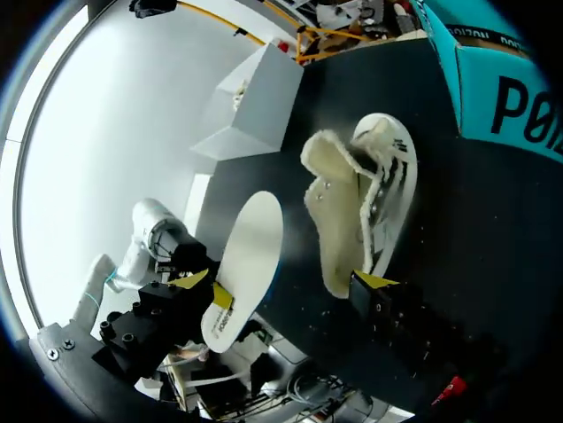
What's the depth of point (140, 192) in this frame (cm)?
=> 118.6cm.
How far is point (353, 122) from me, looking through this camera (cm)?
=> 29.8cm.
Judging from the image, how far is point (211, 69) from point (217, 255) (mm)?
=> 1686mm.
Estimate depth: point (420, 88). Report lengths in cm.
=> 19.9cm.
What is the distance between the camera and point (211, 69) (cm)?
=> 128.3cm.
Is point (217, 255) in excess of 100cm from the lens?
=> No.
